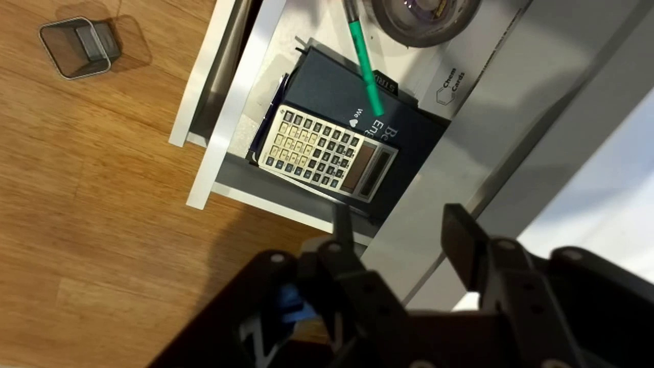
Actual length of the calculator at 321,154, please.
About 5.3 in

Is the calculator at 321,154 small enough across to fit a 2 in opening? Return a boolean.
False

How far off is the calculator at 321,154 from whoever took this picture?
About 15.5 in

